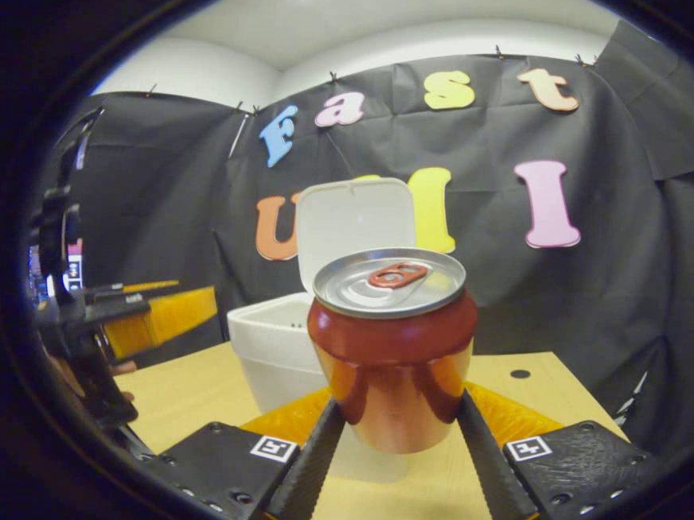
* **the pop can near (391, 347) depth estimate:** 2.8in
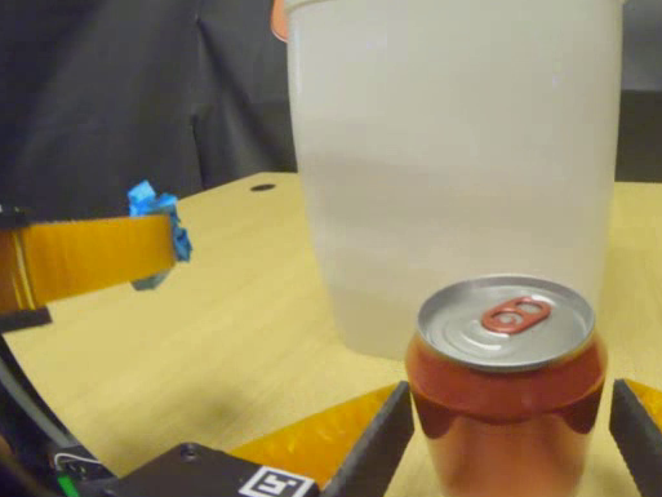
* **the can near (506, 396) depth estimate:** 3.9in
